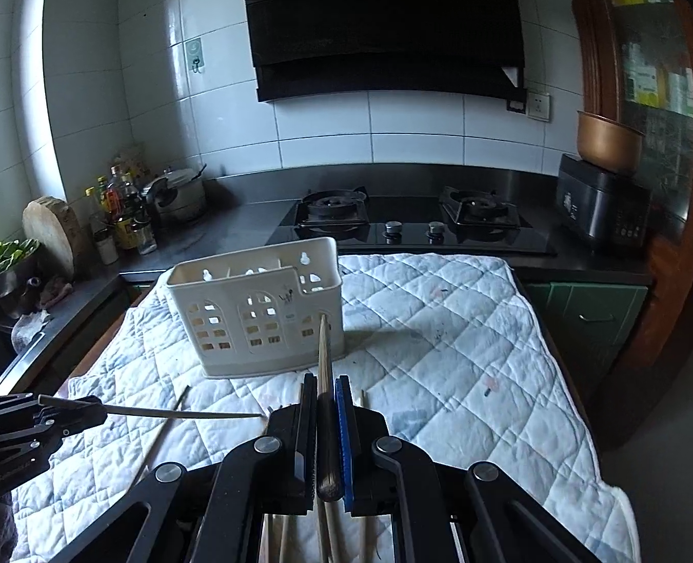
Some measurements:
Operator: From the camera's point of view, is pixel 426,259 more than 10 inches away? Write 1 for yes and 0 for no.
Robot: 1
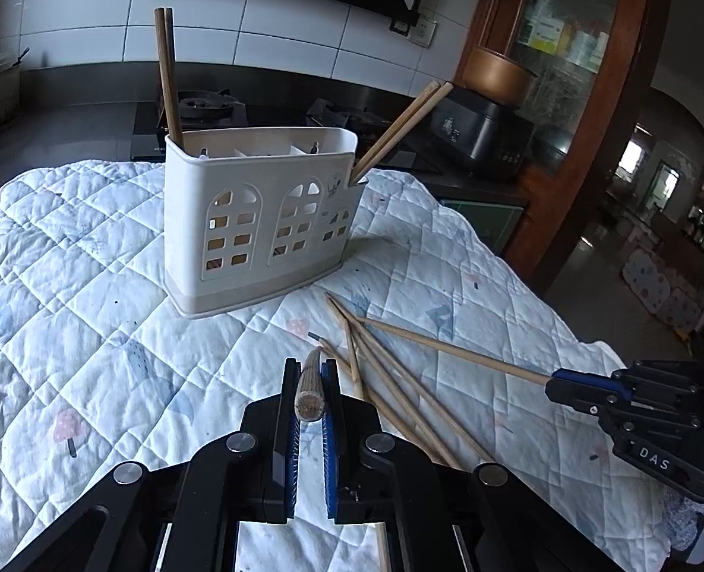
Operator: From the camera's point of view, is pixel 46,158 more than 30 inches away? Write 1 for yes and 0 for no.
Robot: 0
